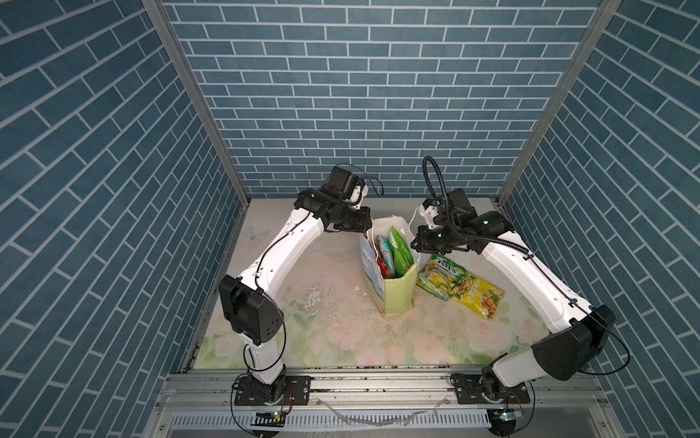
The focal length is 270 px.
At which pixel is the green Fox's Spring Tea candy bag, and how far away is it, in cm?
(438, 279), 94.0 cm
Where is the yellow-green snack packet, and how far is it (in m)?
(470, 290), 0.913 m
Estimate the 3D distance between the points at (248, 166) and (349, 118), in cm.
47.9
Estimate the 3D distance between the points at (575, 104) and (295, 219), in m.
0.94
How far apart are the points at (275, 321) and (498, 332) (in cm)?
72.9
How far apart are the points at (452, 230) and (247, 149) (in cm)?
88.2
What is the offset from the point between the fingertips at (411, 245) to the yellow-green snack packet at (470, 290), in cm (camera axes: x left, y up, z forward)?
-22.5, -16.4, 13.7
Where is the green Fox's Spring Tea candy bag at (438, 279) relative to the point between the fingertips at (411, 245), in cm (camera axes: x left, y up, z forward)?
-12.3, -13.1, 16.3
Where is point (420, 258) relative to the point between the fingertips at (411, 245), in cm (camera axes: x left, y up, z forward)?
-1.6, -3.2, -4.8
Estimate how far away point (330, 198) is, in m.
0.56
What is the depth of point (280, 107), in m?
0.94
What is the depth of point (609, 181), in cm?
72.3
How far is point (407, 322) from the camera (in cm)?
88.2
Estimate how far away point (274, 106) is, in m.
0.94
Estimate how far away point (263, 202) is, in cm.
125.1
